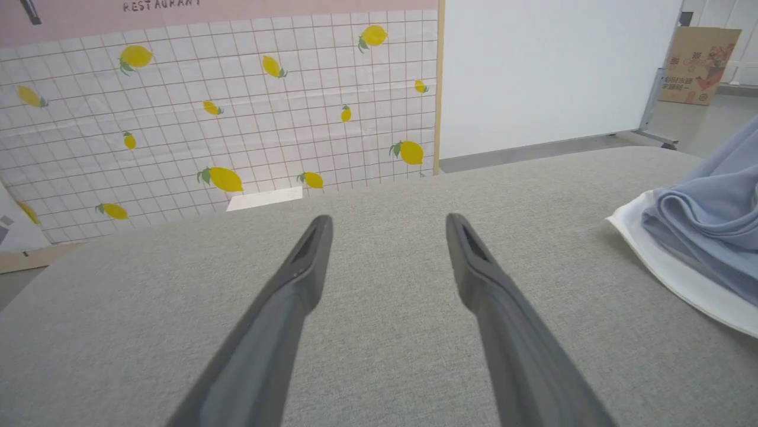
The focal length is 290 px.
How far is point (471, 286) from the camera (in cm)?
8.6
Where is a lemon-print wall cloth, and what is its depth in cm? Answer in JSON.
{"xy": [164, 119], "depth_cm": 76.3}
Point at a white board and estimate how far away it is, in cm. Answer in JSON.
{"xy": [551, 61], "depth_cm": 111.1}
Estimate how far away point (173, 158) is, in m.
0.818
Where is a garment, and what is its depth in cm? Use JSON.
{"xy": [701, 217], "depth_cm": 24.7}
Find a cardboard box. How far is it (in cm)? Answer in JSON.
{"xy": [688, 83], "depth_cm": 191.8}
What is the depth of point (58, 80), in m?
0.662
